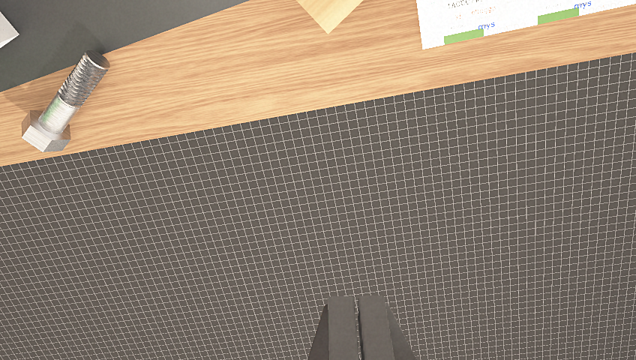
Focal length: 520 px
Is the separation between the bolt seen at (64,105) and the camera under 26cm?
no
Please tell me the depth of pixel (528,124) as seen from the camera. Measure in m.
1.278m
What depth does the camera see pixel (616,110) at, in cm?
125.8cm
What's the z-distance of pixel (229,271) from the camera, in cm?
150.8cm
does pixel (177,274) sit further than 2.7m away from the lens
no
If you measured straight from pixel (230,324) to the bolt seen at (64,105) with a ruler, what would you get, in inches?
52.1in
